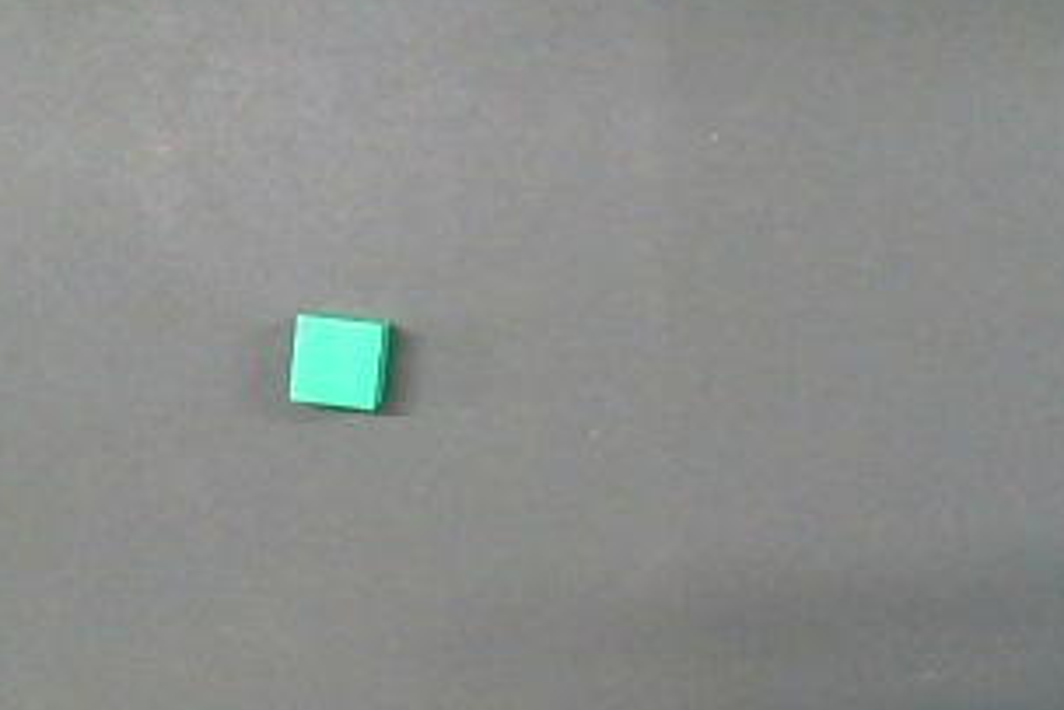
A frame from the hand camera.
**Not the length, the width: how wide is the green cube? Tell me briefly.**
The green cube is roughly 0.042 metres across.

